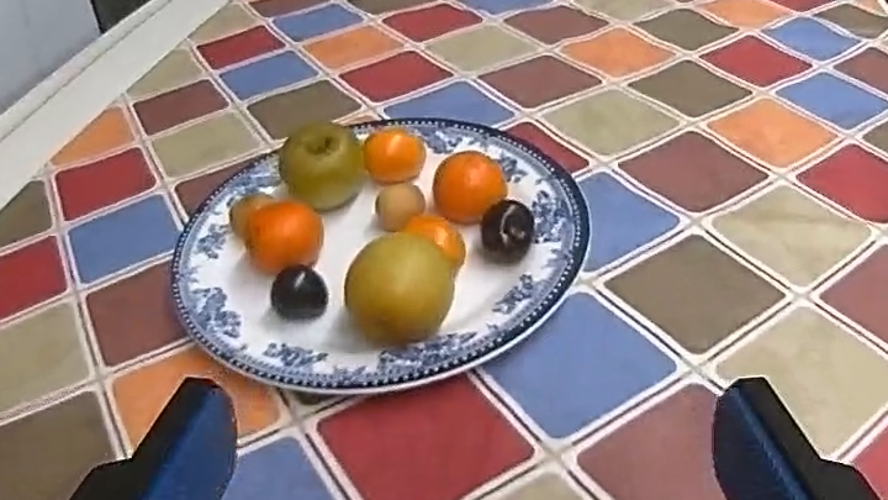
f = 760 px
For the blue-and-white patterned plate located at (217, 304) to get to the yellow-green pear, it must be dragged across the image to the right.
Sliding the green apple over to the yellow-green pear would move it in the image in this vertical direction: down.
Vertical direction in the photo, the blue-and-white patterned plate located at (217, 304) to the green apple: up.
